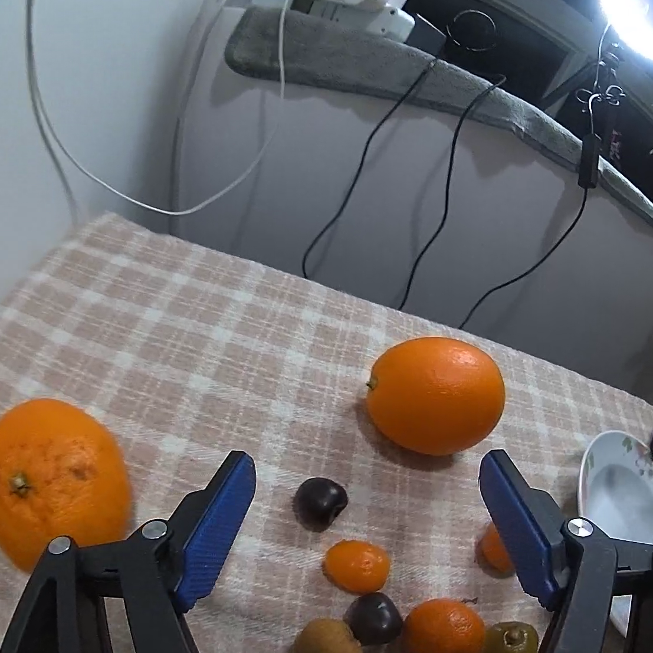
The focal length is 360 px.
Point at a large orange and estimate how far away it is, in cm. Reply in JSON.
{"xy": [436, 391], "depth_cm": 16.9}
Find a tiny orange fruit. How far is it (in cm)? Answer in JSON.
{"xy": [358, 567], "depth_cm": 13.6}
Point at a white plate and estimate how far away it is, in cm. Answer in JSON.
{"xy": [627, 495], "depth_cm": 23.6}
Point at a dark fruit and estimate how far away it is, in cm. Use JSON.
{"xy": [318, 498], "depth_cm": 15.2}
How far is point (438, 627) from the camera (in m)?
0.117
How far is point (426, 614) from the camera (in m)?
0.125
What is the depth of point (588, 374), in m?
0.590
